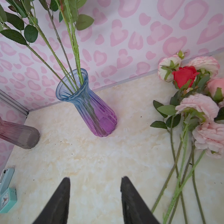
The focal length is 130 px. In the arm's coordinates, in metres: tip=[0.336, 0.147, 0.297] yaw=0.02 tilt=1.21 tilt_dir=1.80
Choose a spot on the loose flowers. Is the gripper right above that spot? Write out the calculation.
Loose flowers: at (197, 105)
Where the gripper would land: (153, 208)
Offset right in the picture ≈ 0.150 m
Offset up in the picture ≈ 0.156 m
Picture right, in the arm's axes = (cos(yaw), sin(yaw)) = (cos(0.02), sin(0.02)) = (1.000, 0.020)
Picture up, in the arm's axes = (-sin(yaw), cos(yaw)) = (-0.020, 1.000)
Move = offset right × picture right + offset up × picture up = 0.150 × (1.000, 0.020) + 0.156 × (-0.020, 1.000) = (0.147, 0.159) m
Goal = tip + move = (0.336, 0.147) + (0.147, 0.159) = (0.483, 0.306) m
Distance to move = √(0.147² + 0.159²) = 0.217 m
Lined up (within 0.02 m)? 0.217 ≥ 0.02, so no
